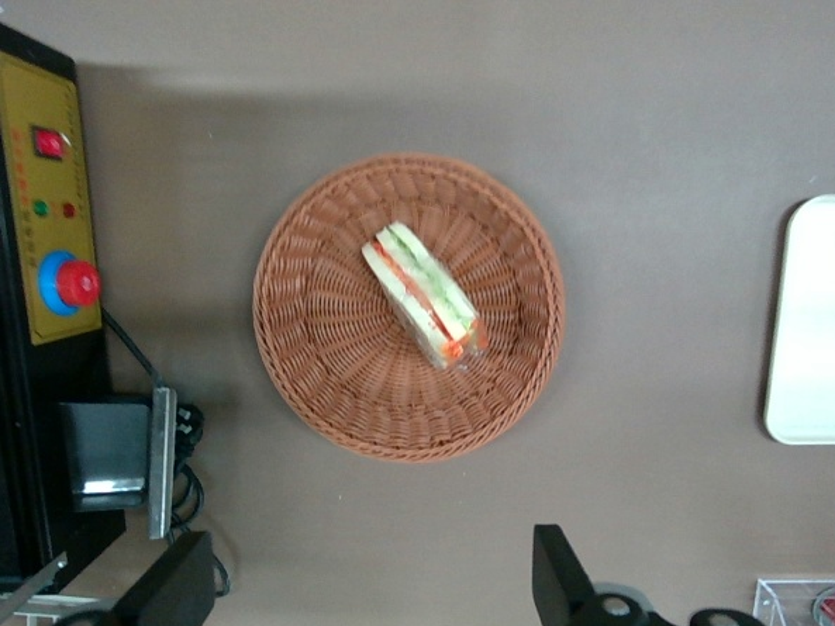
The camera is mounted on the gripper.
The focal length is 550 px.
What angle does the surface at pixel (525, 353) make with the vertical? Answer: 34°
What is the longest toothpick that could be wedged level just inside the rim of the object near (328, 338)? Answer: 27.5 cm
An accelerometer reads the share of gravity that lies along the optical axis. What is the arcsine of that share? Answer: 82°
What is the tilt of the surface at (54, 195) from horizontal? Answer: 87°
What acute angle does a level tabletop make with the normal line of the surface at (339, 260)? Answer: 89°
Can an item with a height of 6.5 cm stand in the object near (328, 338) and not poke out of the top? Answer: no
